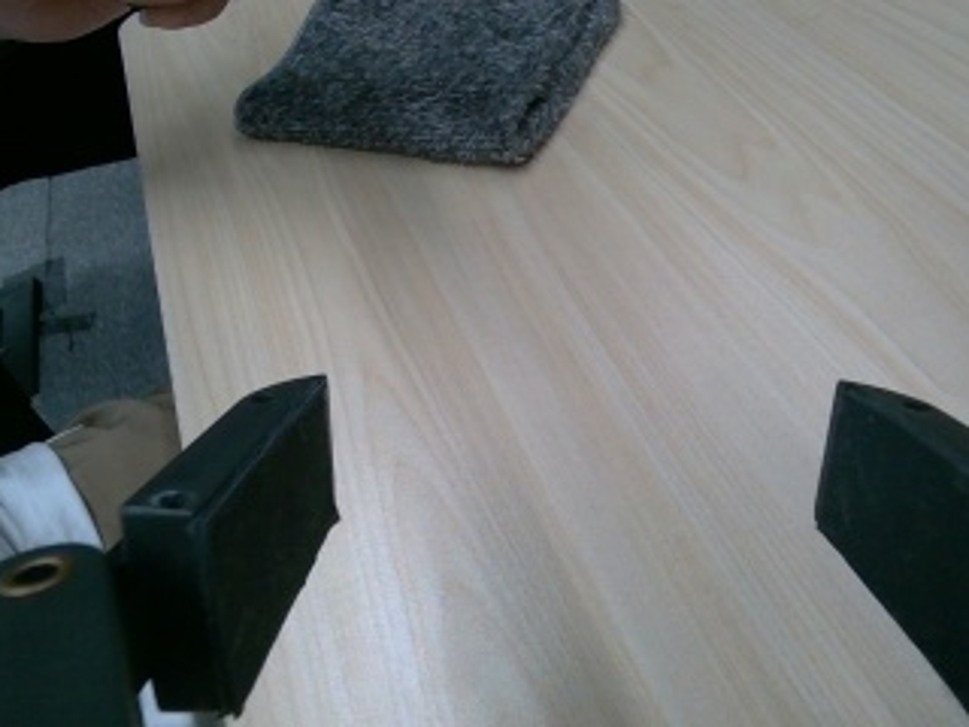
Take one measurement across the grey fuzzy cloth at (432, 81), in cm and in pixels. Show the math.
Real span ≈ 16.1 cm
Endpoints: (258, 81), (582, 81)
Apparent span = 582 − 258 = 324 px
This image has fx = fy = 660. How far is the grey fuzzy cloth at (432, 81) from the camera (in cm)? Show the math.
Depth = focal length × real span / apparent span = 660 × 16.1 / 324 = 32.8 cm
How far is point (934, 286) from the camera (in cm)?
22.4
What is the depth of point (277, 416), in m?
0.09
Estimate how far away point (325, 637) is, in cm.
18.6
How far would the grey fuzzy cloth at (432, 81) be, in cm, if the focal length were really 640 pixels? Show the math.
Depth = focal length × real span / apparent span = 640 × 16.1 / 324 = 31.8 cm
